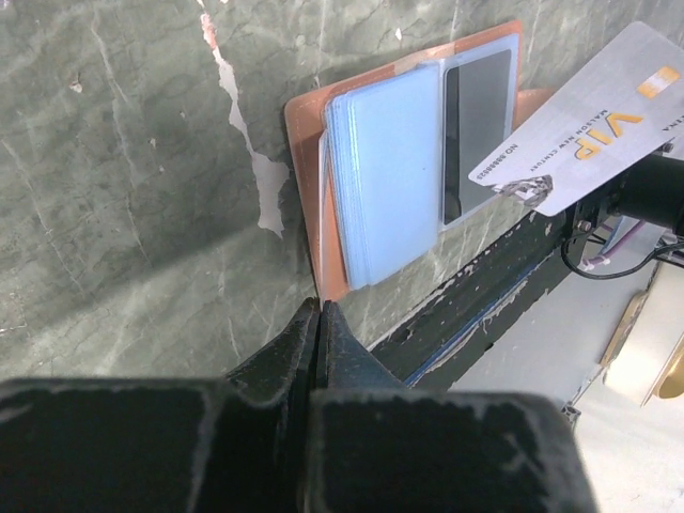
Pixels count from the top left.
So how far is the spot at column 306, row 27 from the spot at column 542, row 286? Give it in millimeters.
343
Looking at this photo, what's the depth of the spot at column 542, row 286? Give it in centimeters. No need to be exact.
40
